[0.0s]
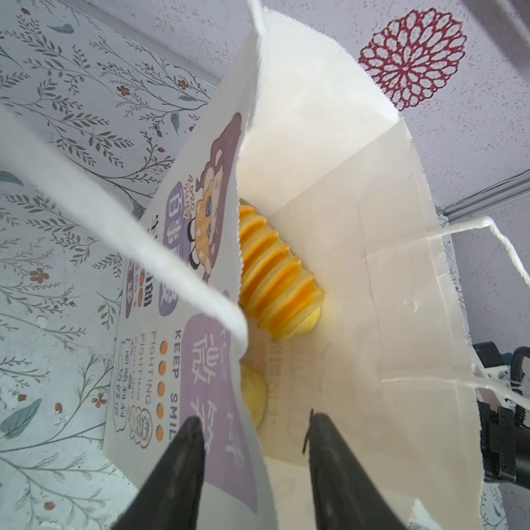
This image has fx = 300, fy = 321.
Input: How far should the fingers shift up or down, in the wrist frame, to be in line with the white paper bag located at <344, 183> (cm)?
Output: 3.8 cm up
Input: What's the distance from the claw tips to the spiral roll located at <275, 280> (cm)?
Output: 14.2 cm
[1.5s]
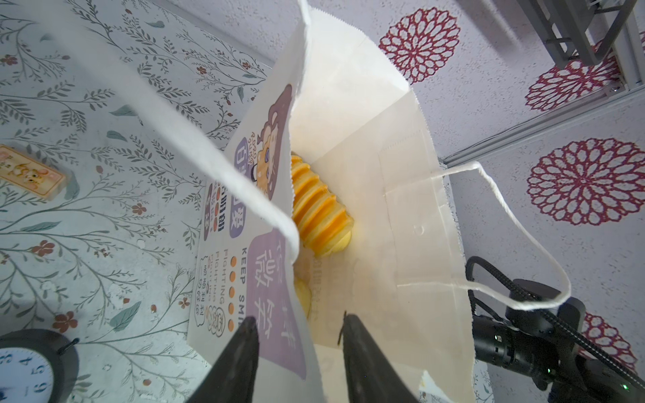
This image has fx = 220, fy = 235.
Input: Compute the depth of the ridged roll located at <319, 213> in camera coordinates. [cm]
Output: 23.5 cm
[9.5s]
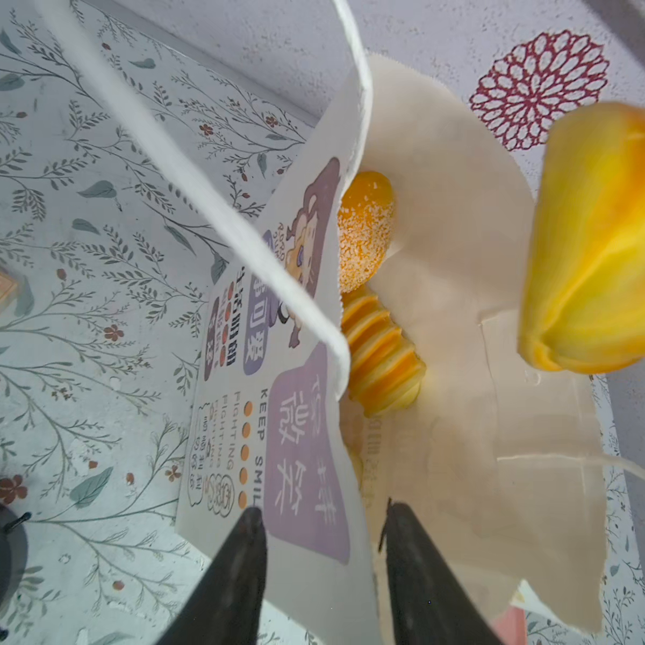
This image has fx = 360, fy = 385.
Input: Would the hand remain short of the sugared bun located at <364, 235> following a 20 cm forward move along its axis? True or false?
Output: false
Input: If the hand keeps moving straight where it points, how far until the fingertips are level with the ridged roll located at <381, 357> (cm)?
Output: 16.0 cm
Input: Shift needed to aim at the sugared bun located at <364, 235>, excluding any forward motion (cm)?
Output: 2.3 cm to the right; 3.2 cm up
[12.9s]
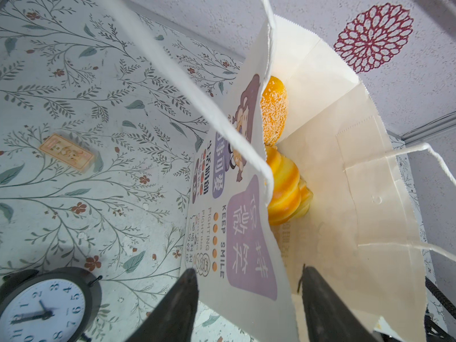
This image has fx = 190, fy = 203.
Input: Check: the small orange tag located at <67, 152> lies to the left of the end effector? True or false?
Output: true
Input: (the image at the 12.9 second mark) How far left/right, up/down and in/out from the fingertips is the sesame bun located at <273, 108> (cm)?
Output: 2.5 cm to the right; 5.0 cm up; 14.7 cm forward
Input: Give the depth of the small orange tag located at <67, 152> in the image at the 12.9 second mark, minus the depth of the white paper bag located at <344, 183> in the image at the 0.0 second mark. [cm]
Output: 5.7 cm
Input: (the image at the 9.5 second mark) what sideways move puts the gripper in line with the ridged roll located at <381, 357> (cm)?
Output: 3.9 cm to the right
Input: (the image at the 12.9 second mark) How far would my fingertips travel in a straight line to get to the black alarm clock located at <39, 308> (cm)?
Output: 28.5 cm
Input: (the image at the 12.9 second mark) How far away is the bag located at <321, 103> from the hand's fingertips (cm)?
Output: 19.1 cm
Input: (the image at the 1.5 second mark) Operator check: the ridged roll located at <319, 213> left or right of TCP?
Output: right
